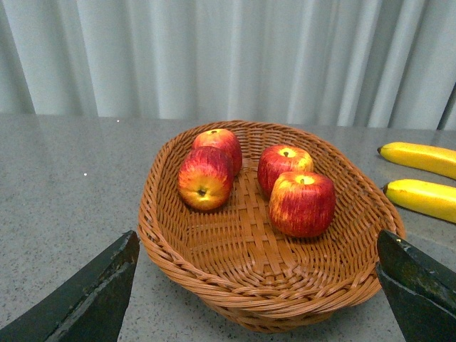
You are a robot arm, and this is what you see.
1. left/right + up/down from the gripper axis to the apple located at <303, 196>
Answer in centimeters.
The alignment correction needed for the apple located at <303, 196> in the tool frame is 6.3 cm to the right and 8.4 cm down.
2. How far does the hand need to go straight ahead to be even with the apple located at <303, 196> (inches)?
Depth-wise, along the approach, the apple located at <303, 196> lies in front of the fingers by 5.8 in.
